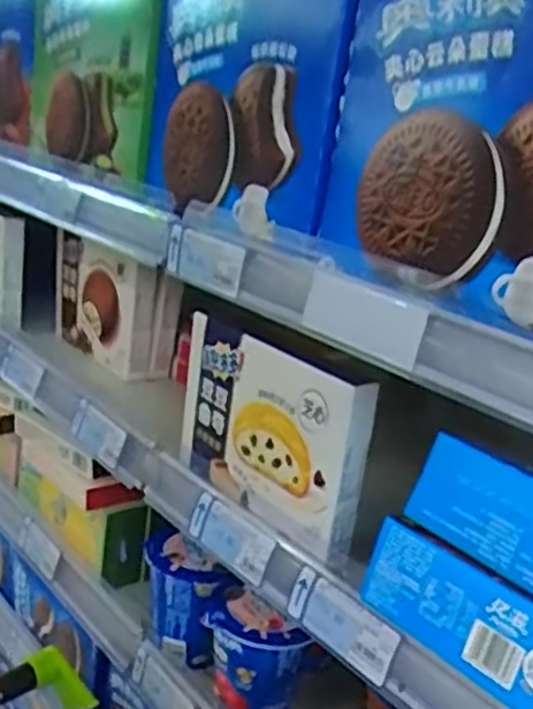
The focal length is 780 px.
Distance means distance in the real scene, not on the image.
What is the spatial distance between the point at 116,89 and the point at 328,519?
16.64 inches

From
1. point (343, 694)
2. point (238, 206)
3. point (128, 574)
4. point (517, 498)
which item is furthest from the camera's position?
point (128, 574)

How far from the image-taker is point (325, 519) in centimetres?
54.1

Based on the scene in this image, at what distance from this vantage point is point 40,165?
0.897 m

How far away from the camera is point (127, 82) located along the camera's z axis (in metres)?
0.694

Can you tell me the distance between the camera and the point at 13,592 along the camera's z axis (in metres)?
1.059

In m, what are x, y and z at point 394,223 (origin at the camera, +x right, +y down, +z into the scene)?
(0.078, -0.079, 0.472)

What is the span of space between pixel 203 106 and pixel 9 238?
44.0cm

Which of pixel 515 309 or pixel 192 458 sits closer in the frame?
pixel 515 309

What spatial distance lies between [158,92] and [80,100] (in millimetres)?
110

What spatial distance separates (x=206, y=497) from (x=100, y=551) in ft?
0.879

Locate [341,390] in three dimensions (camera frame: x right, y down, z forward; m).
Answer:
(0.050, 0.025, 0.521)

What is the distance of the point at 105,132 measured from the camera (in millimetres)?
726

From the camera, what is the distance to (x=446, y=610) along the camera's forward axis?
1.356 ft

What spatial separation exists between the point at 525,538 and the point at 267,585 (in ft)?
0.766

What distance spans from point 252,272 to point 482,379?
0.206 metres

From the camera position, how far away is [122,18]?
66.0 cm

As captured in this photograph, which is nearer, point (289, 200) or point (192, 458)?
point (289, 200)

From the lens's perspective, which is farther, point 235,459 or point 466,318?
point 235,459

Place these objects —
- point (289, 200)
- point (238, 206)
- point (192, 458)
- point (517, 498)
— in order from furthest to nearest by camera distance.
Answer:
point (192, 458) → point (238, 206) → point (289, 200) → point (517, 498)

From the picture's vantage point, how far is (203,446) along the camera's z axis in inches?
25.83

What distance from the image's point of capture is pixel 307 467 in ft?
1.800

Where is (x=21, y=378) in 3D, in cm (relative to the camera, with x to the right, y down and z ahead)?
(-29.0, 2.8, 92.9)
